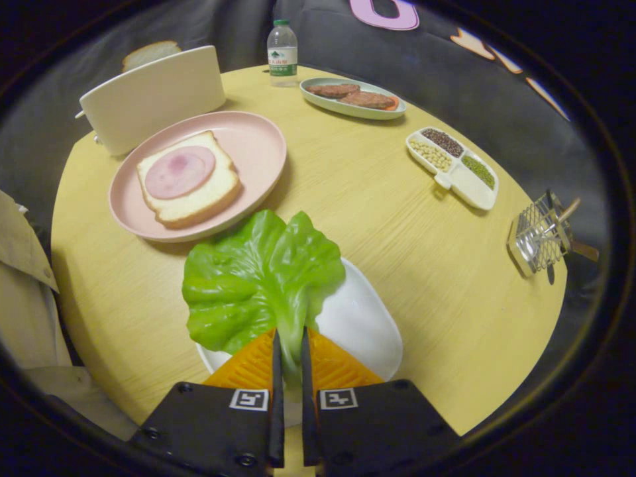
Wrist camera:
Question: As seen in the photo, which lies farther from the camera: the greens at (x=260, y=277) or the round ham slice at (x=180, y=173)? Tell me briefly.
Answer: The round ham slice, I'd say.

Question: As seen in the photo, which lies farther from the camera: the white tray at (x=366, y=325) or the pink plate at (x=256, y=149)? Tell me briefly.
Answer: The pink plate, I'd say.

Question: As seen in the photo, which lies farther from the camera: pixel (x=364, y=324) or pixel (x=223, y=197)? Tell me briefly.
Answer: Pixel (x=223, y=197), I'd say.

Question: As seen in the photo, which lies farther from the camera: pixel (x=252, y=291) or pixel (x=460, y=218)? Tell me briefly.
Answer: Pixel (x=460, y=218), I'd say.

Question: Distance of the round ham slice at (x=180, y=173) relative to the white tray at (x=366, y=325)? Tell me briefly.
Answer: My estimate is 23.1 cm.

Question: Estimate the distance from the camera to pixel (x=201, y=288). Tell me briefly.
Answer: Around 13.1 cm.

Question: Where along the depth axis is pixel (x=118, y=216), counting from the camera? Tell me briefly.
Answer: The camera is 14.1 cm from pixel (x=118, y=216).

